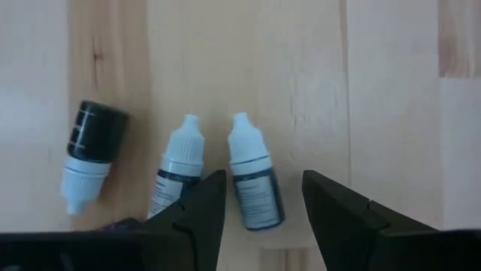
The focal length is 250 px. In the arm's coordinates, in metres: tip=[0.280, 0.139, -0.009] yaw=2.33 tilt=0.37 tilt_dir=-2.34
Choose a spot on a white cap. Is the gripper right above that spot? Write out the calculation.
White cap: pixel (248, 147)
Spot straight below the gripper: (265, 179)
Offset right in the image ~ -0.007 m
Offset up in the image ~ 0.014 m
Image right, in the arm's axes = (cos(yaw), sin(yaw)) = (cos(2.33), sin(2.33)) = (-0.688, 0.725)
Image up, in the arm's axes = (-sin(yaw), cos(yaw)) = (-0.725, -0.688)
Move = offset right * image right + offset up * image up = -0.007 * (-0.688, 0.725) + 0.014 * (-0.725, -0.688) = (-0.005, -0.015) m
Goal = tip + move = (0.280, 0.139) + (-0.005, -0.015) = (0.275, 0.124) m
Length of the move = sqrt((-0.005)**2 + (-0.015)**2) = 0.016 m
Lined up (within 0.02 m)? 0.016 < 0.02, so yes
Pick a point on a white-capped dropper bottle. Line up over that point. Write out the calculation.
White-capped dropper bottle: pixel (179, 173)
Spot straight below the gripper: (265, 179)
Offset right in the image ~ -0.035 m
Offset up in the image ~ 0.003 m
Image right, in the arm's axes = (cos(yaw), sin(yaw)) = (cos(2.33), sin(2.33)) = (-0.688, 0.725)
Image up, in the arm's axes = (-sin(yaw), cos(yaw)) = (-0.725, -0.688)
Move = offset right * image right + offset up * image up = -0.035 * (-0.688, 0.725) + 0.003 * (-0.725, -0.688) = (0.022, -0.027) m
Goal = tip + move = (0.280, 0.139) + (0.022, -0.027) = (0.302, 0.112) m
Length of the move = sqrt(0.022**2 + (-0.027)**2) = 0.035 m
Lined up already (within 0.02 m)? 0.035 >= 0.02, so no
